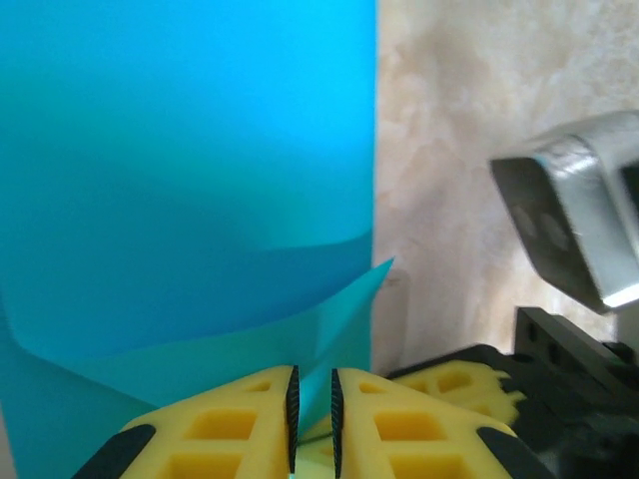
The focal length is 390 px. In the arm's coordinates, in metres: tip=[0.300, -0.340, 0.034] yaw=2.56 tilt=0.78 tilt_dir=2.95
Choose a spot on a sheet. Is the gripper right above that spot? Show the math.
Sheet: pixel (180, 150)
Spot straight below the gripper: (274, 361)
Gap right in the image ≈ -0.023 m
Gap up in the image ≈ 0.055 m
Image right, in the arm's axes = (cos(yaw), sin(yaw)) = (cos(2.56), sin(2.56)) = (-0.836, 0.549)
Image up, in the arm's axes = (-sin(yaw), cos(yaw)) = (-0.549, -0.836)
Move = gap right × image right + gap up × image up = -0.023 × (-0.836, 0.549) + 0.055 × (-0.549, -0.836) = (-0.011, -0.059) m
New position = tip + move = (0.300, -0.340) + (-0.011, -0.059) = (0.289, -0.399) m
Distance to move = √((-0.011)² + (-0.059)²) = 0.060 m
Lined up (within 0.02 m)? 0.060 ≥ 0.02, so no
